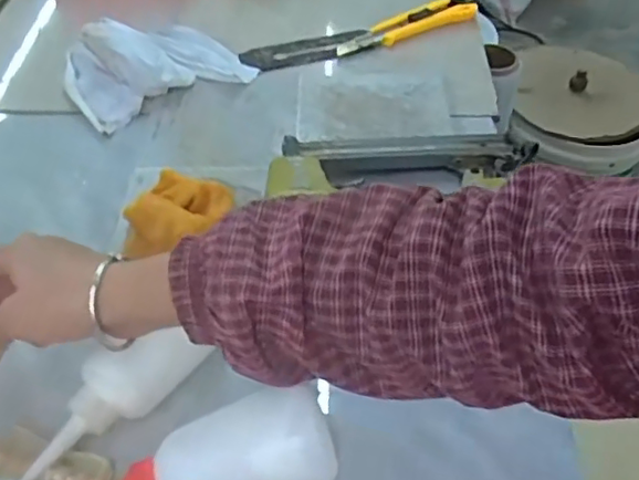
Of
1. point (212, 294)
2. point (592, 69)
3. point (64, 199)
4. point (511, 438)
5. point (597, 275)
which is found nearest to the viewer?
point (597, 275)

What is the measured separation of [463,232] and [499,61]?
2.986ft

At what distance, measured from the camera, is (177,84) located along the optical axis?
25.71 inches

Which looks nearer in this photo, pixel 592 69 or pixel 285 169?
pixel 285 169

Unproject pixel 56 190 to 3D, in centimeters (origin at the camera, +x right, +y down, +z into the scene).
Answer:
(-24.6, -4.7, 60.2)

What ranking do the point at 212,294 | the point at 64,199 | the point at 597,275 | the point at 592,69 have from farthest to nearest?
the point at 592,69
the point at 64,199
the point at 212,294
the point at 597,275

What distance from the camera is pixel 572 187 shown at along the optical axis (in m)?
0.302

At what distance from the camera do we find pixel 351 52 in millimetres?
731

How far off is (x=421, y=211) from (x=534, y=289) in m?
0.062

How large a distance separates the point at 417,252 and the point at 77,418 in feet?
0.778

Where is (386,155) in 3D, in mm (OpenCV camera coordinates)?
(58, -74, 561)

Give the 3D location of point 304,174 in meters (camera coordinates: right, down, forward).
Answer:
(-0.012, -0.051, 0.496)

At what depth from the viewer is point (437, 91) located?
0.669 metres

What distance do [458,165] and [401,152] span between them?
0.052 metres

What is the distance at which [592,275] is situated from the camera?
0.251m

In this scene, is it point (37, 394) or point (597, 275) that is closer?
point (597, 275)

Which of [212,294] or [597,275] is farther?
[212,294]

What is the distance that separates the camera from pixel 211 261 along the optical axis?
326 mm

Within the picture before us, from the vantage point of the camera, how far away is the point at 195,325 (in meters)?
0.347

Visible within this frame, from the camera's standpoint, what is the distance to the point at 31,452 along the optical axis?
41.3 centimetres

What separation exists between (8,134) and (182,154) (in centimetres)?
19.8

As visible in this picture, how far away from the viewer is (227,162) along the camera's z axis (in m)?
0.602

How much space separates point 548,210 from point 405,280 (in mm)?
71
